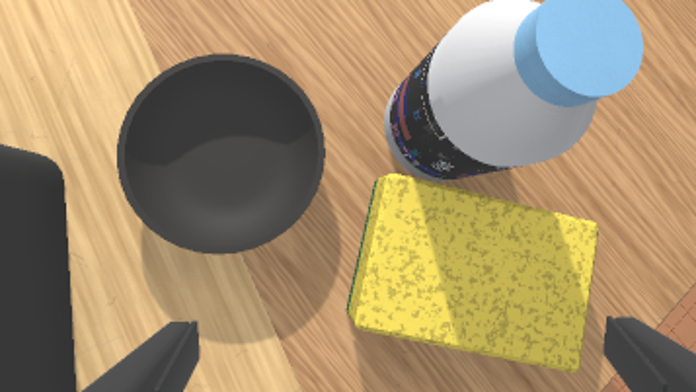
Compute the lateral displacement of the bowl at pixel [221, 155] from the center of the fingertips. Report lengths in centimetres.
left 7
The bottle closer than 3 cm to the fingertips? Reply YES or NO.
NO
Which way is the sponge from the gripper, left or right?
right
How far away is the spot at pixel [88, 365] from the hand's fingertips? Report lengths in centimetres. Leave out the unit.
16
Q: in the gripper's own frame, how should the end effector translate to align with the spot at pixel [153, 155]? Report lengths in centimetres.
left 10 / up 2
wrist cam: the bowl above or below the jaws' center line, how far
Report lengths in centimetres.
up 2
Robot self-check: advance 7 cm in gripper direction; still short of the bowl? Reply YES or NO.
YES
